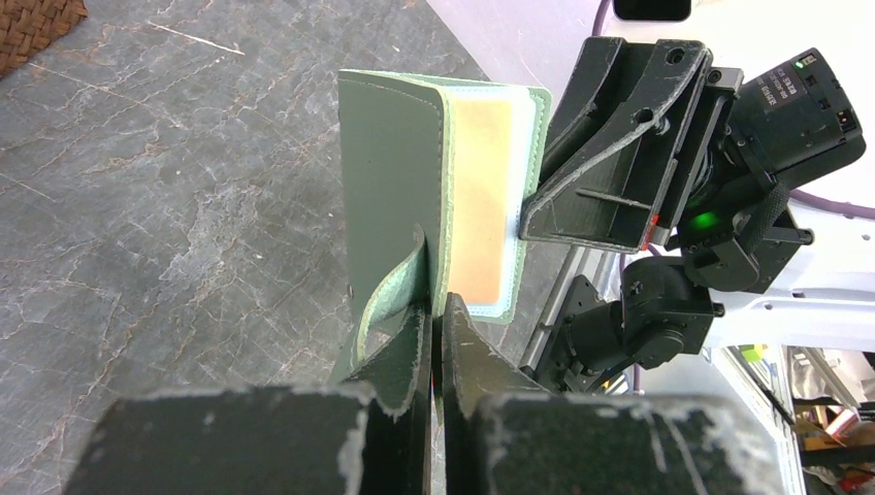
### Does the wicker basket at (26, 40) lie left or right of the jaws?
Left

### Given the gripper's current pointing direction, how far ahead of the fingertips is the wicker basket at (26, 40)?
17.2 cm

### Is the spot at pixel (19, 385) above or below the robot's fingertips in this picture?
Below

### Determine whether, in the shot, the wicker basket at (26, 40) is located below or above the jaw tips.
Above

